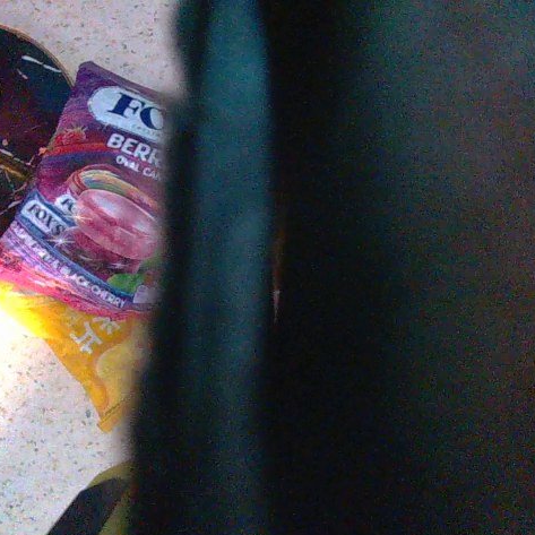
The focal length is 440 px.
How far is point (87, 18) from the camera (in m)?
0.311
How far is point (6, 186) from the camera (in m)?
0.280
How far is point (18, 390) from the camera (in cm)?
29.5
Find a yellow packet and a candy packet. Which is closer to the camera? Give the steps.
Yellow packet: pixel (101, 350), depth ≈ 26.7 cm
Candy packet: pixel (80, 243), depth ≈ 24.2 cm
Depths: 24.2 < 26.7
Closer: candy packet
